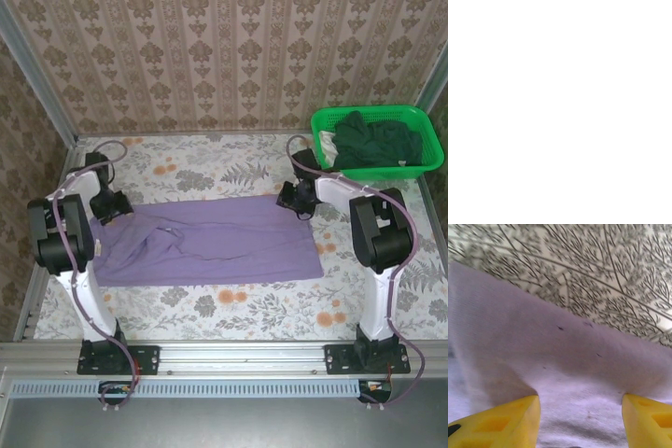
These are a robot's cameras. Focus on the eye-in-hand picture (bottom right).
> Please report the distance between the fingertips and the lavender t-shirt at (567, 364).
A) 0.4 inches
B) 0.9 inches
B
